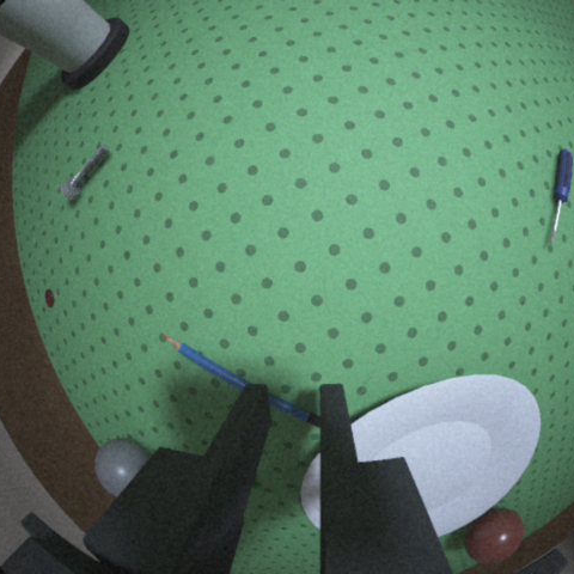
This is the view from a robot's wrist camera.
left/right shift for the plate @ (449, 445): right by 10.8cm
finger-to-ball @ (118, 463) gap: 16.0cm
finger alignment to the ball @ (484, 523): right by 17.6cm, down by 17.5cm
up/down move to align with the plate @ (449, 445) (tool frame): down by 6.3cm
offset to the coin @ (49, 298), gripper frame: left by 24.1cm, up by 4.1cm, forward by 4.0cm
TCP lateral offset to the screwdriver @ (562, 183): right by 18.7cm
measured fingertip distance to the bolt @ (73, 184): 22.6cm
